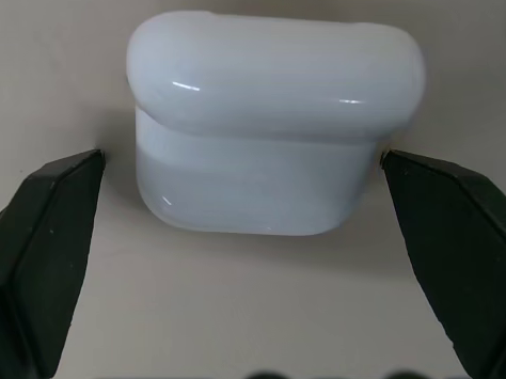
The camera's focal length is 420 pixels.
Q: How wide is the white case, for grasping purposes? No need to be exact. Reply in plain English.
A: Just about 5cm.
